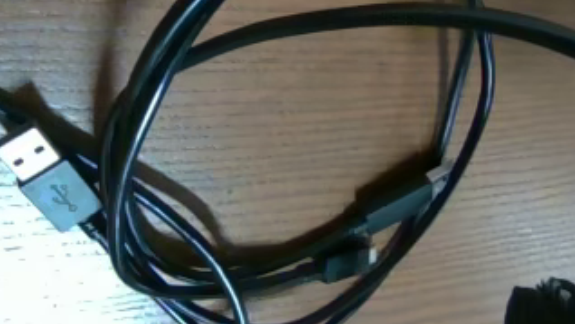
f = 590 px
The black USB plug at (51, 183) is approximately 14 millimetres in width.
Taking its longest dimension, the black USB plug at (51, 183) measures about 30 millimetres.
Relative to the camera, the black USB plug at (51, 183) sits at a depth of 156 millimetres.
